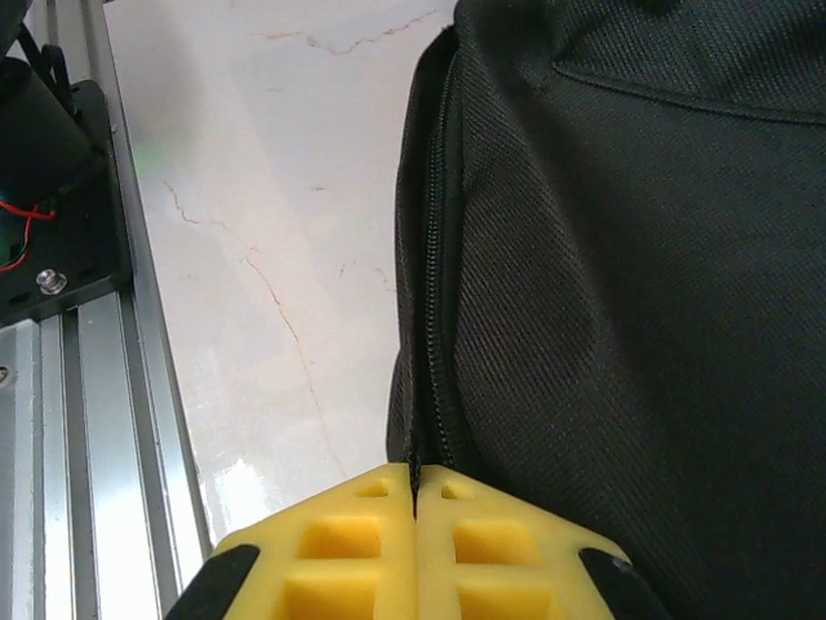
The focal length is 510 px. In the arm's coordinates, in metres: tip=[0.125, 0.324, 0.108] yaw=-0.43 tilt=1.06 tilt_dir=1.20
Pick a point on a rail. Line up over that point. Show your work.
Rail: at (90, 452)
Where the gripper would land: (445, 562)
Offset right in the picture ≈ -0.149 m
Offset up in the picture ≈ 0.043 m
Picture right, in the arm's axes = (cos(yaw), sin(yaw)) = (cos(-0.43), sin(-0.43)) = (0.909, -0.417)
Picture up, in the arm's axes = (-sin(yaw), cos(yaw)) = (0.417, 0.909)
Move = offset right · picture right + offset up · picture up = -0.149 · (0.909, -0.417) + 0.043 · (0.417, 0.909) = (-0.118, 0.101) m
Target = tip + move = (0.125, 0.324) + (-0.118, 0.101) = (0.007, 0.425) m
Distance to move = √((-0.118)² + 0.101²) = 0.155 m
Lined up to begin with (within 0.02 m)? 0.155 ≥ 0.02, so no
